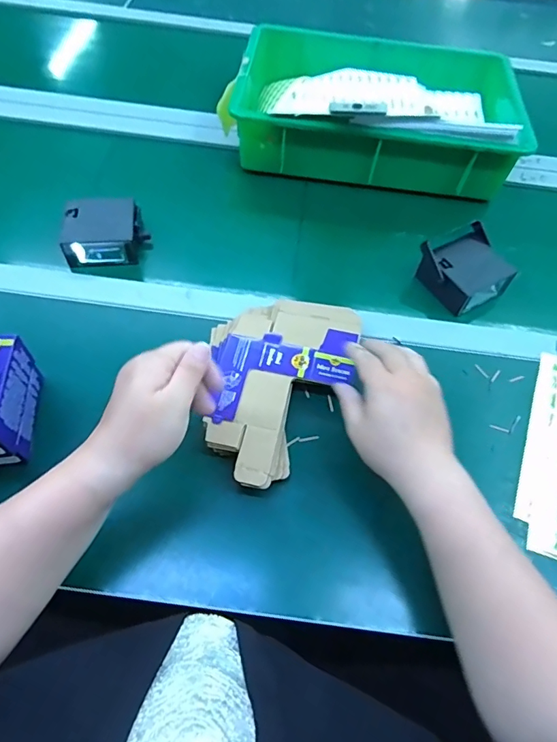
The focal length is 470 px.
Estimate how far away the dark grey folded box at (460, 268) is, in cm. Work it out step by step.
Opposite edges: (424, 241), (475, 309)
Actual span ≈ 10.7 cm
Span in pixels = √((475 - 424)² + (309 - 241)²) = 85 px
Distance from the camera = focal length · actual span / span in pixels = 470 · 10.7 / 85 = 59.2 cm
